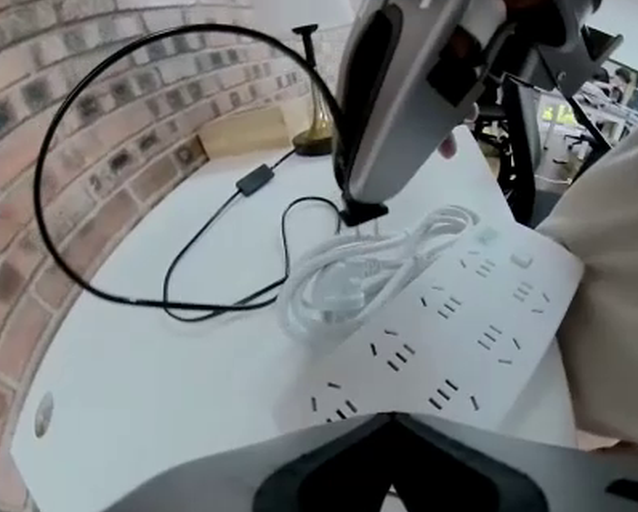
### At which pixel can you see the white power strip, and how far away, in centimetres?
(x=451, y=320), 11.9 cm

